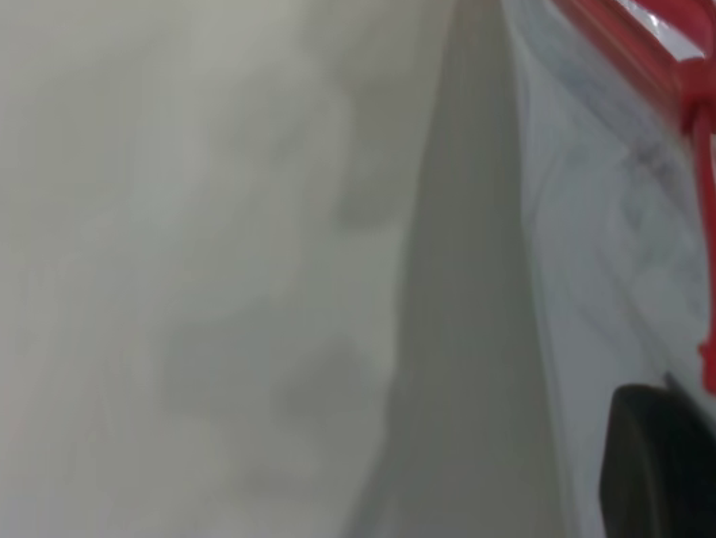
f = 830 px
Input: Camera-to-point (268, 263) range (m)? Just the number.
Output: 0.265
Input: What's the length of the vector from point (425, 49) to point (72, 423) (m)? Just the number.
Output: 0.177
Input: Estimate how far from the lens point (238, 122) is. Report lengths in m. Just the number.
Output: 0.285
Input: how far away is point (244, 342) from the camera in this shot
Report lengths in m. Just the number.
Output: 0.252
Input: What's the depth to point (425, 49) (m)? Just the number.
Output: 0.306
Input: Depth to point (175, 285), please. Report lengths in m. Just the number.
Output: 0.258
